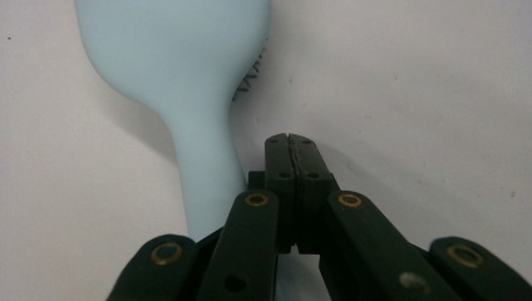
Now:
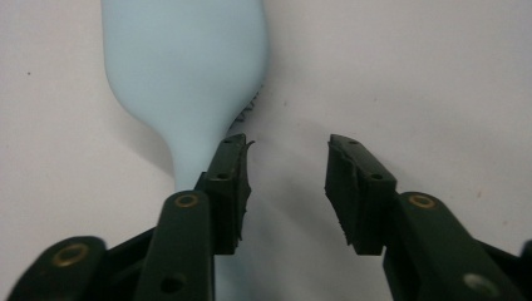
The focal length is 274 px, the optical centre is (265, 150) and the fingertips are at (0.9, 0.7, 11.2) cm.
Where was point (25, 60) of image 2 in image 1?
[5, 23]
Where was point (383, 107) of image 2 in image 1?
[403, 87]
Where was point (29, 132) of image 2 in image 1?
[10, 104]
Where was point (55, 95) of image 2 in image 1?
[38, 64]
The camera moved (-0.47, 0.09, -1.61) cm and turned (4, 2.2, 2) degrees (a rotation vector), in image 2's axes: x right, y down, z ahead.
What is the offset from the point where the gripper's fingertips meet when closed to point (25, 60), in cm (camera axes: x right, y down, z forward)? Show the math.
In image 1: (5, 23)
Lens distortion: small
Corrected for the turn = (5, 23) rotated by (-4, -2.2, -2) degrees = (-12, 51)
Parallax in x = -12 - 25 = -37 px
Pixels from centre = -12 - 265 = -277 px
Depth = (focal length * move right - pixels from centre * move ahead) / parallax = (274 * (-0.47) - (-277) * (-1.61)) / (-37) = (-128.78 - 445.97) / (-37) = -574.75 / (-37) = 15.5 cm
Right of the camera = (x - centre x) * depth / focal length = (25 - 265) * 15.5 / 274 = -13.6 cm
Down from the camera = (y - centre y) * depth / focal length = (60 - 150) * 15.5 / 274 = -5.1 cm
Offset = (right, down, depth) - fingertips = (-13.6, -5.1, 15.5) - (0.9, 0.7, 11.2) = (-14.5, -5.8, 4.3) cm
Is that point where the fingertips would close? no
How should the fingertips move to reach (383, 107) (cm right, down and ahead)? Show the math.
In image 1: (403, 87)
Lens distortion: small
Corrected for the turn = (403, 87) rotated by (-4, -2.2, -2) degrees = (386, 103)
Parallax in y = 103 - 107 = -4 px, too small to triangulate
Depth by eye: about 13.8 cm
Right of the camera = (x - centre x) * depth / focal length = (383 - 265) * 13.8 / 274 = 5.9 cm
Down from the camera = (y - centre y) * depth / focal length = (107 - 150) * 13.8 / 274 = -2.2 cm
Offset = (right, down, depth) - fingertips = (5.9, -2.2, 13.8) - (0.9, 0.7, 11.2) = (5.0, -2.9, 2.6) cm
Is that point where the fingertips would close? no
